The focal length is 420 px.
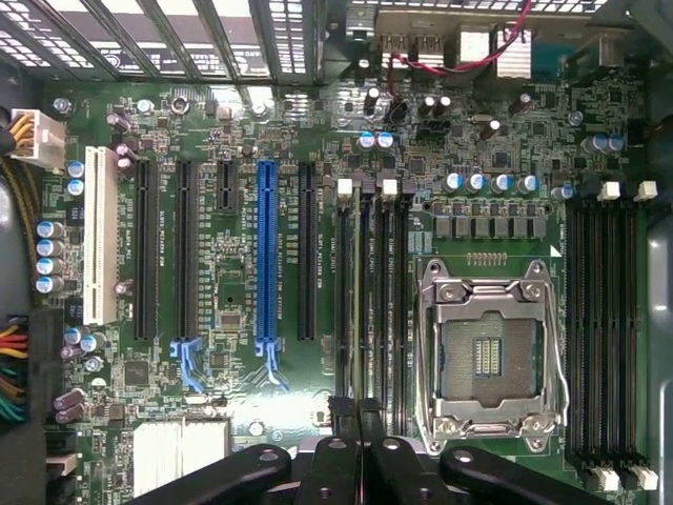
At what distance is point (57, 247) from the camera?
0.207 m

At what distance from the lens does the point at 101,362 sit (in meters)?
0.211

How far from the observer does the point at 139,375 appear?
0.213 metres

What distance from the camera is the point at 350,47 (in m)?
0.208

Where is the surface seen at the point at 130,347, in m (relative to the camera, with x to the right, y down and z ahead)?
(-0.106, 0.047, 0.213)

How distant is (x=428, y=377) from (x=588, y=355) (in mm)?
89

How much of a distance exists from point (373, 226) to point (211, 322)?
0.322ft

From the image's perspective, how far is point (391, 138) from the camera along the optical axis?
212 millimetres

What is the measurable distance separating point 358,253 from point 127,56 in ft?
0.474

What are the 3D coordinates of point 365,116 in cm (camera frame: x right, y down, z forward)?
(1.6, -7.5, 22.1)

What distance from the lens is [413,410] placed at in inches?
8.61

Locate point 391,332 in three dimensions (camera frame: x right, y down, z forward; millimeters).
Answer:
(30, 40, 218)

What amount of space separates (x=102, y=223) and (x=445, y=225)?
0.173m

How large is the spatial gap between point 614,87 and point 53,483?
363 mm

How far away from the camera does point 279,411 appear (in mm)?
216

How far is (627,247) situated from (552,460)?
0.123 meters

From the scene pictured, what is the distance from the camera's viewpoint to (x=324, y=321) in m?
0.218

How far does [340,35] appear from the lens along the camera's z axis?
0.656 feet

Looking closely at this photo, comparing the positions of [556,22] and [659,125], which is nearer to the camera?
[556,22]

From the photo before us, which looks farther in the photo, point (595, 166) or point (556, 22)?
point (595, 166)
